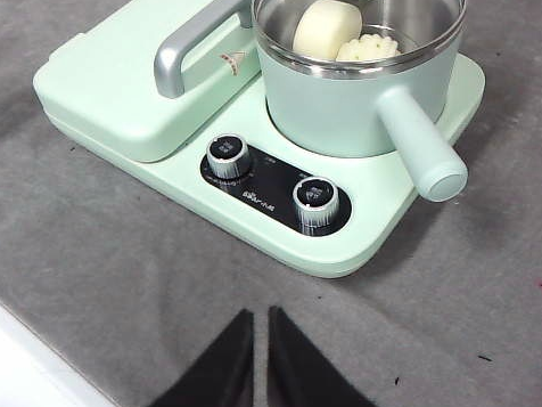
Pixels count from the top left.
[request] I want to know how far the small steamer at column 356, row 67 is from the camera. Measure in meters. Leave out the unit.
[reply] 0.342
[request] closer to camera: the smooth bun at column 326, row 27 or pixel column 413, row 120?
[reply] pixel column 413, row 120
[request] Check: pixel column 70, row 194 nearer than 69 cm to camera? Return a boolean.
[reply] True
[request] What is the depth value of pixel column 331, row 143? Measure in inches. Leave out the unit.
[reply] 15.8
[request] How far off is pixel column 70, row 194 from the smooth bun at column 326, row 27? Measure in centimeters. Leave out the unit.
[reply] 28.7
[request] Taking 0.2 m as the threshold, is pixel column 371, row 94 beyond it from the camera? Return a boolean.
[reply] True
